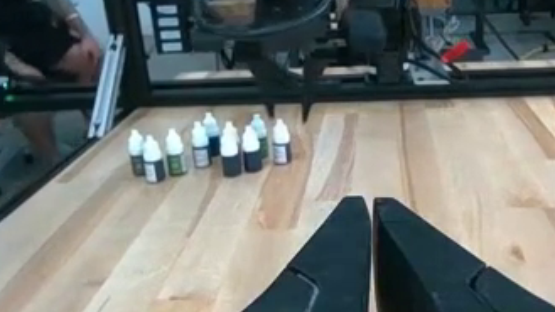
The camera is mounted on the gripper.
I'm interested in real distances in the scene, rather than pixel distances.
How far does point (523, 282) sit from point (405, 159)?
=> 0.221 metres
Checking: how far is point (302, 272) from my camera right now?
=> 0.074 metres
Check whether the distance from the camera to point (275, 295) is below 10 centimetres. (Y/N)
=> Y
